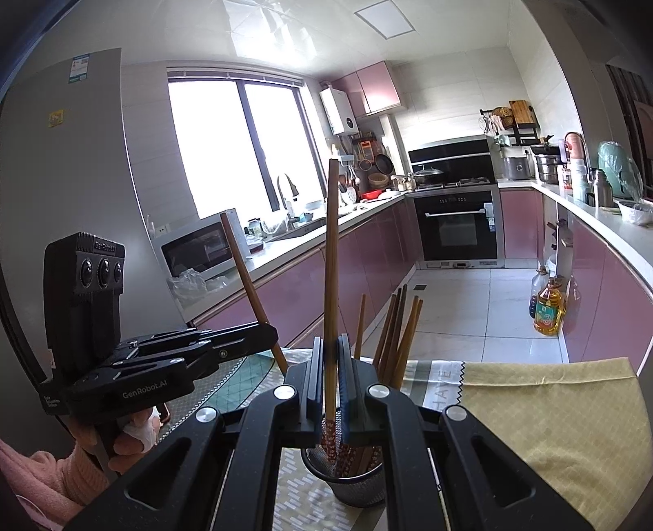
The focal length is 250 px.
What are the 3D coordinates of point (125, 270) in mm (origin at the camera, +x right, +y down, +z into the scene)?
(-513, -33, 483)

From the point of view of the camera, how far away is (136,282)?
1.664 ft

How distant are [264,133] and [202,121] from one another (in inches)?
22.97

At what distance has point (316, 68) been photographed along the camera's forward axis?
5.852 feet

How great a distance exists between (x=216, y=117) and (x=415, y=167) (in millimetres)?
1971

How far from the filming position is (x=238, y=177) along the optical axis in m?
1.598

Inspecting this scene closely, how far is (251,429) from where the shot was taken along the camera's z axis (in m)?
0.061

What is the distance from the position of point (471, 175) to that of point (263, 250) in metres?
2.087

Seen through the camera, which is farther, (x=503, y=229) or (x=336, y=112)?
(x=336, y=112)

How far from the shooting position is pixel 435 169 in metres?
2.116

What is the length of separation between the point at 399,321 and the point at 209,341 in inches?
5.80

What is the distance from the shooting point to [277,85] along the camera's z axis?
177.8cm

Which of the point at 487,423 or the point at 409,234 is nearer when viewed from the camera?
the point at 487,423

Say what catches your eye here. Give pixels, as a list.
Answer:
- black mesh metal holder (359, 482)
- yellow-green patterned cloth (543, 413)

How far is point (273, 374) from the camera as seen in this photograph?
1.462 feet

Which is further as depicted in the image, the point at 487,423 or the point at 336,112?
the point at 336,112

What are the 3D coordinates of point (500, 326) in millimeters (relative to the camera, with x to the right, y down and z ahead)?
(1105, 273, 1313)

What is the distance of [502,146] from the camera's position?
1.746m
